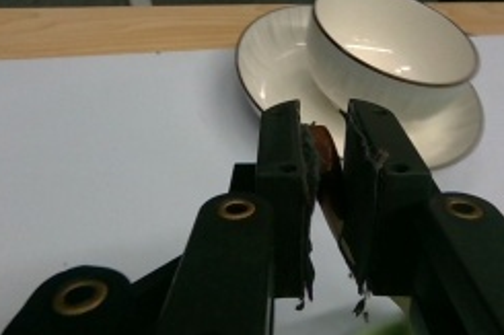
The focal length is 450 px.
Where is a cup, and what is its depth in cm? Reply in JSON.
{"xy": [391, 58], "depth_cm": 33.6}
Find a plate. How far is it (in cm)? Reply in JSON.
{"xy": [443, 132], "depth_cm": 31.6}
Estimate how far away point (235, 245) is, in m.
0.064
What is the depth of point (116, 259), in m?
0.219
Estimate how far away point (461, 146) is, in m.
0.293
